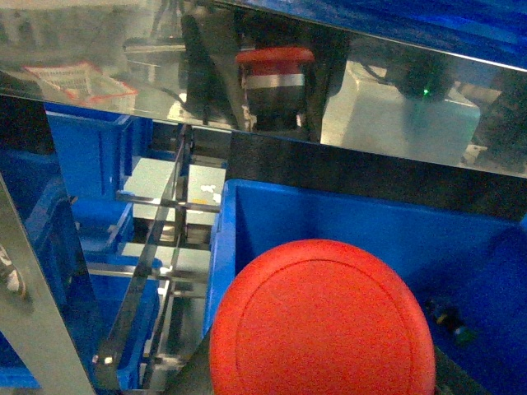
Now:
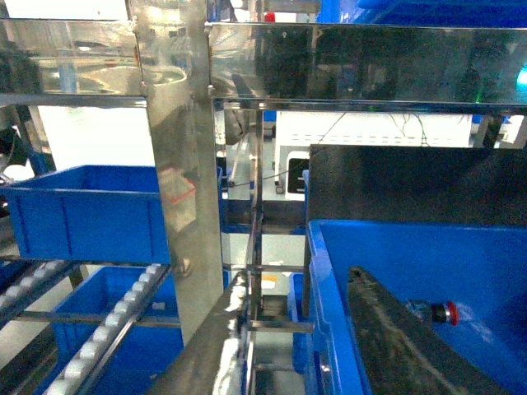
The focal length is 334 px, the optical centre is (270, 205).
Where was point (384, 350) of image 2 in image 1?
on the gripper
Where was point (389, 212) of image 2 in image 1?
[315, 180]
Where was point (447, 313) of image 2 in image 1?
hidden
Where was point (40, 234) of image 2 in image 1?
out of view
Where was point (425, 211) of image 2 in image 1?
[351, 184]
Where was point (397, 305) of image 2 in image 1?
on the gripper
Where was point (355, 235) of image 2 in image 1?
[274, 201]
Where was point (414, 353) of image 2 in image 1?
on the gripper
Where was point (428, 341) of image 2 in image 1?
on the gripper
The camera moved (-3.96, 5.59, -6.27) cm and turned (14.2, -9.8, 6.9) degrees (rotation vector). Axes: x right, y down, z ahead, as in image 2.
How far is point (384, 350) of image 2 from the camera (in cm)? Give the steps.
In image 1: it moves with the camera, so can't triangulate
Depth ≈ 7.7 cm
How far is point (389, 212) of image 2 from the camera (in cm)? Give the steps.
In image 1: (315, 180)
Lens distortion: small
Without the rotation = (315, 180) rotated by (-14.2, 9.8, -6.9) degrees = (378, 255)
Parallax in y = 255 - 212 = 43 px
Pixels from centre = 255 - 205 = 50 px
Depth = (focal length × move down - pixels from centre × move ahead) / parallax = (334 × 5.59 - 50 × (-6.27)) / 43 = (1867.06 - (-313.5)) / 43 = 2180.56 / 43 = 50.7 cm
